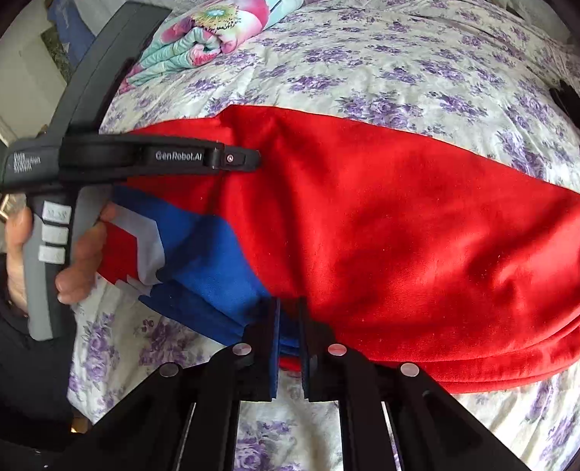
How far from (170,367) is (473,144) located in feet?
0.791

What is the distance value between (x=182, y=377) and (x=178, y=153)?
9.1cm

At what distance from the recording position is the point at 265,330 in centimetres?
8.9

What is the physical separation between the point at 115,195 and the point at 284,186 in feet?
0.560

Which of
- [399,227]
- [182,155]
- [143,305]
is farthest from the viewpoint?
[143,305]

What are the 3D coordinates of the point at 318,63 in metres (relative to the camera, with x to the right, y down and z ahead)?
(0.037, -0.226, 0.249)

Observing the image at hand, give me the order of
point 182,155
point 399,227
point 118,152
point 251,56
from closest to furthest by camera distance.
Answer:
point 118,152
point 182,155
point 399,227
point 251,56

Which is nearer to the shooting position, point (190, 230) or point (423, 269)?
point (423, 269)

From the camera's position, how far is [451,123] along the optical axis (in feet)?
0.511

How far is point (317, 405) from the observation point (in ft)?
0.298

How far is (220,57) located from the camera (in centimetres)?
31.4

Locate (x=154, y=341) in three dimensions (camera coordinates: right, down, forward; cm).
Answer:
(-9.0, 7.0, 12.8)

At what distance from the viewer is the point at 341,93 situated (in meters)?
0.205

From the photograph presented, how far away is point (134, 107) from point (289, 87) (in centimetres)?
31.9

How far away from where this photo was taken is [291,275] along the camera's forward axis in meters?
0.127

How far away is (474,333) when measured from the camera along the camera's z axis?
83mm

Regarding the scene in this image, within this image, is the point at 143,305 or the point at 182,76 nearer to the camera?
the point at 143,305

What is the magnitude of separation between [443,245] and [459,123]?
13.6 cm

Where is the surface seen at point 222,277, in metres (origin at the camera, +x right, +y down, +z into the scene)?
(-0.038, 0.023, 0.127)

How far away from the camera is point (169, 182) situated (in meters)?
0.179

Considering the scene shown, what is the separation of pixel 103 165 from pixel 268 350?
3.81 inches

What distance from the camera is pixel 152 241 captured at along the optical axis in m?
0.161

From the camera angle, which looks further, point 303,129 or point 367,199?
point 303,129
